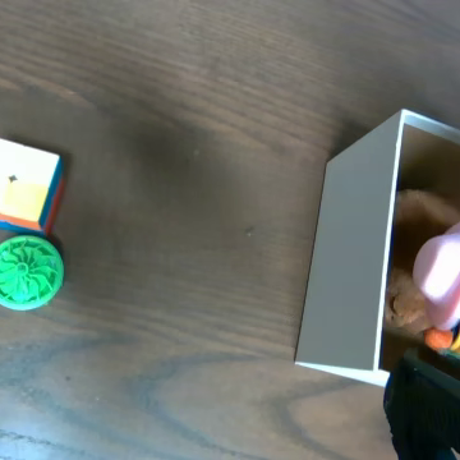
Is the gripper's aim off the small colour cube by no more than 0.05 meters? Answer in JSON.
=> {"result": false}
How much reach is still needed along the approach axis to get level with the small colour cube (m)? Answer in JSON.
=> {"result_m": 0.182}
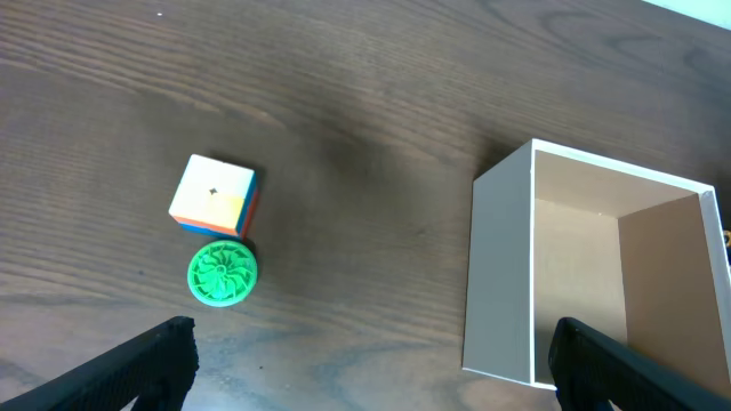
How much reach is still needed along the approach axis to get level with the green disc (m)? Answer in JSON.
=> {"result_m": 0.167}
